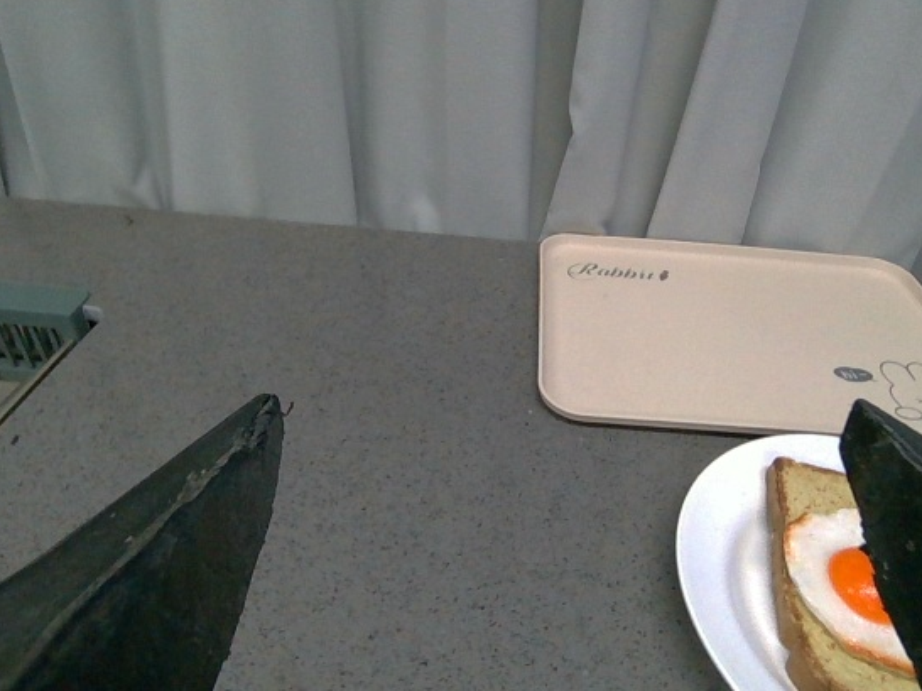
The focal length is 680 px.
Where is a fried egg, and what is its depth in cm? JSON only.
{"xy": [829, 568], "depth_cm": 35.8}
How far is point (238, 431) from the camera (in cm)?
8.6
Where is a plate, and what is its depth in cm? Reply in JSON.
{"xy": [721, 539], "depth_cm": 38.6}
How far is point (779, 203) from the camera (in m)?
0.672
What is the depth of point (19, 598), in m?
0.061
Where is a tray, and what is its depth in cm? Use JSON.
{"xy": [676, 335], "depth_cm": 58.2}
